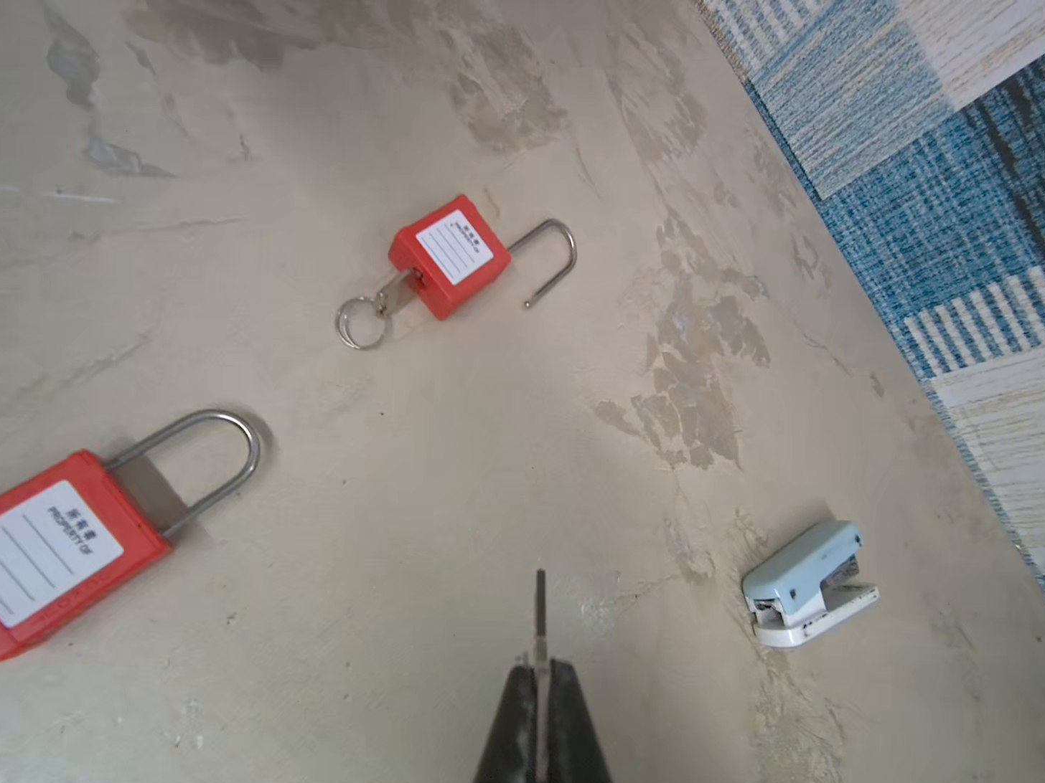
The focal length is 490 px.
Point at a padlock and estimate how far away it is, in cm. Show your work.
Location: (29, 560)
Edges: (61, 462), (125, 580)
Apparent size = √((125 - 61)² + (580 - 462)²) = 134 px
Actual size ≈ 3.9 cm
Depth = focal length × actual size / apparent size = 490 × 3.9 / 134 = 14.3 cm
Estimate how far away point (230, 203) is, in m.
0.206
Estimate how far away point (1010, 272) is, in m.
0.425
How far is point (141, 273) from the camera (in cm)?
18.5
